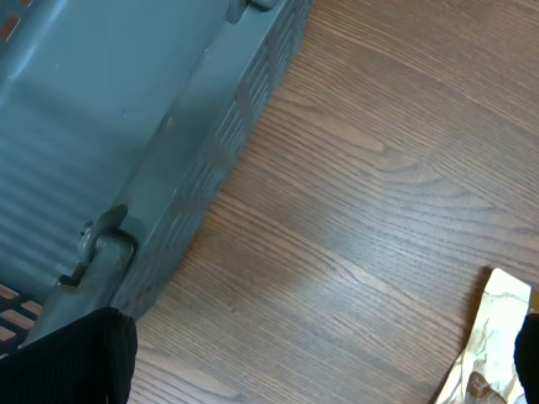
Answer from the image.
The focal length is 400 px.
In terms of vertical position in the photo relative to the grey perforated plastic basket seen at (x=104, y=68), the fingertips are further down.
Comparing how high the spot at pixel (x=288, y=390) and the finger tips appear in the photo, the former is lower.
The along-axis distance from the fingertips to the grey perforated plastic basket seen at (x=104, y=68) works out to 34 cm.
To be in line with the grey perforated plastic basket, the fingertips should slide 22 cm left.
